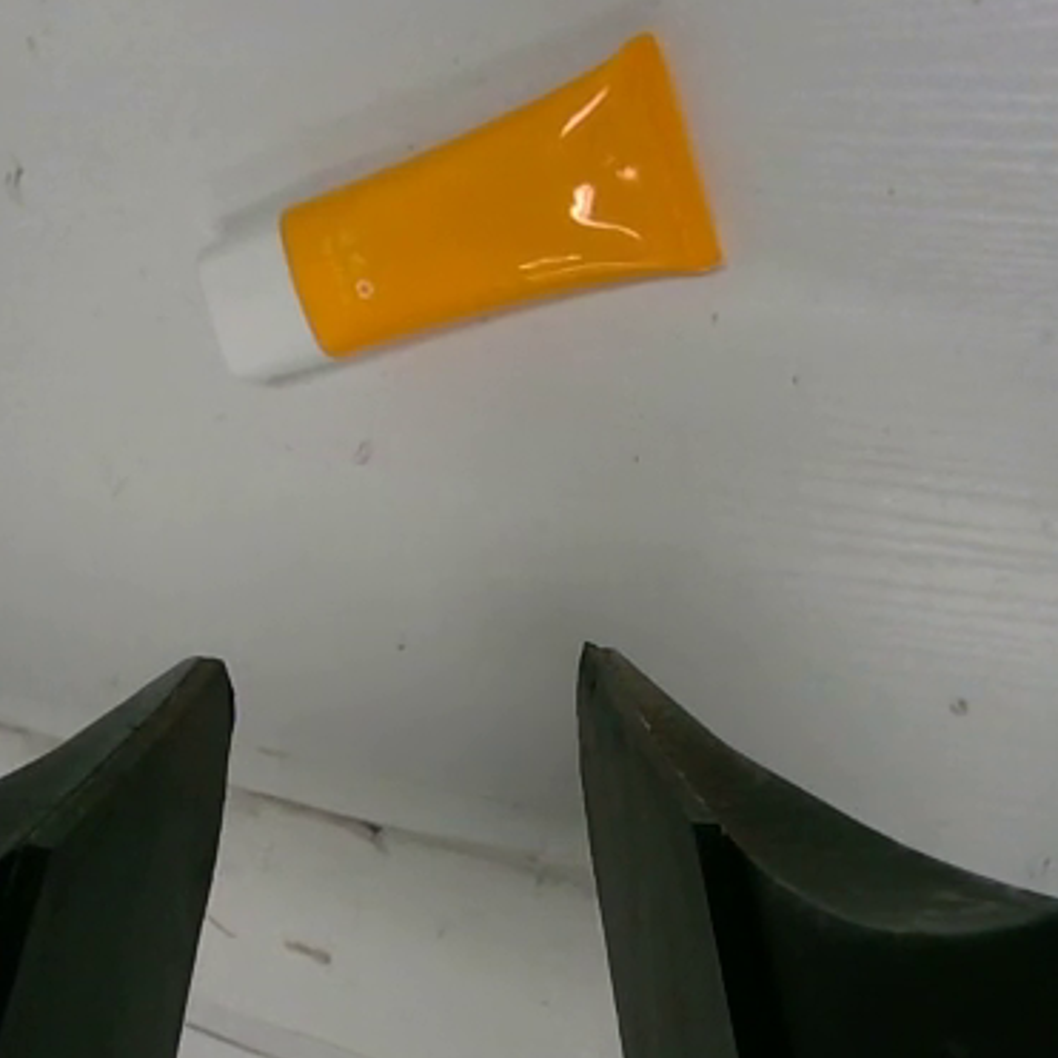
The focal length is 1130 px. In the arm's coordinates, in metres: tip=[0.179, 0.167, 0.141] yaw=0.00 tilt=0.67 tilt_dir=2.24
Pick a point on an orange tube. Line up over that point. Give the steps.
Orange tube: pixel (477, 212)
Going straight down, the gripper lands at: (656, 440)
Offset right in the image ~ -0.035 m
Offset up in the image ~ 0.049 m
Image right, in the arm's axes = (cos(yaw), sin(yaw)) = (cos(0.00), sin(0.00)) = (1.000, 0.000)
Image up, in the arm's axes = (-sin(yaw), cos(yaw)) = (0.000, 1.000)
Move = offset right * image right + offset up * image up = -0.035 * (1.000, 0.000) + 0.049 * (0.000, 1.000) = (-0.035, 0.049) m
Goal = tip + move = (0.179, 0.167) + (-0.035, 0.049) = (0.144, 0.216) m
Length of the move = sqrt((-0.035)**2 + 0.049**2) = 0.060 m
Lined up already (within 0.02 m)? 0.060 >= 0.02, so no
